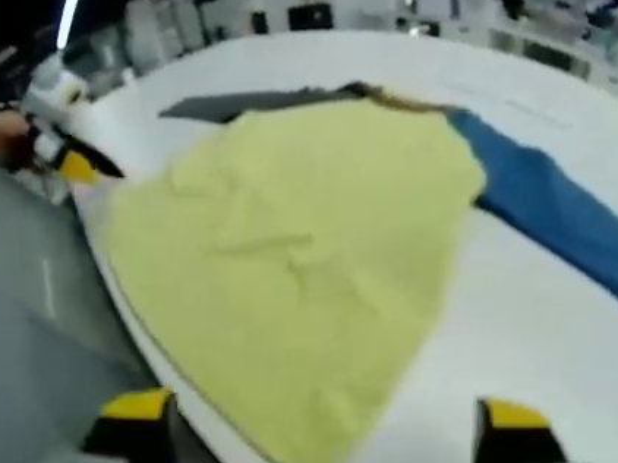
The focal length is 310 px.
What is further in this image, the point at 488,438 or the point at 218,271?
the point at 218,271

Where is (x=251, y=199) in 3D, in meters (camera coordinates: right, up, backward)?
(-0.052, 0.029, -0.275)

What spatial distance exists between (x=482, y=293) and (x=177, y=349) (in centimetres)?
19.7

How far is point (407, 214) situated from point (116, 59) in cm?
631.4

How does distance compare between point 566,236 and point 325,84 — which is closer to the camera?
point 566,236

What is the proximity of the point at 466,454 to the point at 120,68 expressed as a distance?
639.9 centimetres

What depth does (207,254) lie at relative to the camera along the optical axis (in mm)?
232

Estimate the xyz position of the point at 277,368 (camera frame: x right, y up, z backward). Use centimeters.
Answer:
(-1.8, -7.5, -15.7)

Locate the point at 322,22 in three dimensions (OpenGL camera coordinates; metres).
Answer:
(0.104, 1.900, -2.314)

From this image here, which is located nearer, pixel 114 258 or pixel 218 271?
pixel 218 271

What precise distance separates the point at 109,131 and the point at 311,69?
0.514 metres

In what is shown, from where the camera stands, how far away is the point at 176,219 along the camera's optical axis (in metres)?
0.276

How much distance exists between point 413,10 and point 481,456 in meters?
2.855

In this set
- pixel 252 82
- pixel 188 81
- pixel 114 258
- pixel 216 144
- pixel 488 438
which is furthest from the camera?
pixel 188 81

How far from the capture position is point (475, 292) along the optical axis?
0.170 metres

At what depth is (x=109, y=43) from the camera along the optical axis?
3.965 m

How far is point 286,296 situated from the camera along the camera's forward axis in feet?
0.631

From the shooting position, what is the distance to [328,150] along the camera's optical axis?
0.317 m

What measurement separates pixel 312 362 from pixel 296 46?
1077 mm

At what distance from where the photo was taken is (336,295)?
0.187 meters

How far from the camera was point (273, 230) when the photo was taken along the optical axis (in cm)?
23.9

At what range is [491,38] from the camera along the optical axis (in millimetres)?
1685

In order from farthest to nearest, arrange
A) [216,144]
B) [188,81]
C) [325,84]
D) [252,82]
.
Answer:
[188,81], [252,82], [325,84], [216,144]
